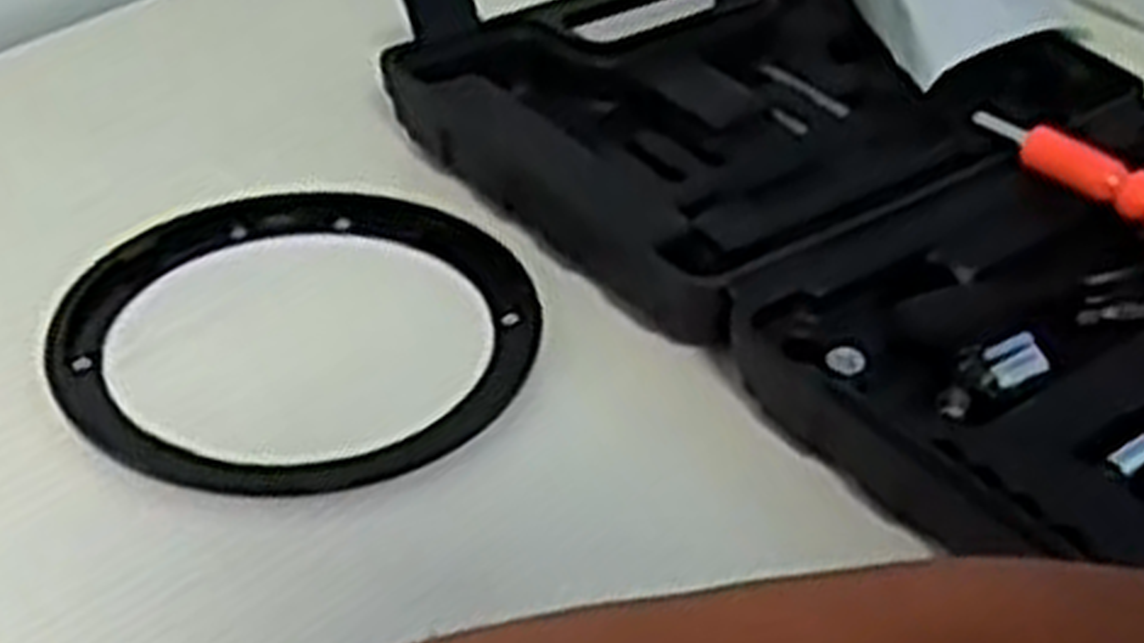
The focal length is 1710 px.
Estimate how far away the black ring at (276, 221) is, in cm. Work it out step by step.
Edge pixels: (44, 344), (542, 344)
Real size ≈ 14.3 cm
Size in pixels = 542 - 44 = 498 px
Depth = focal length · real size / size in pixels = 1710 · 14.3 / 498 = 49.1 cm
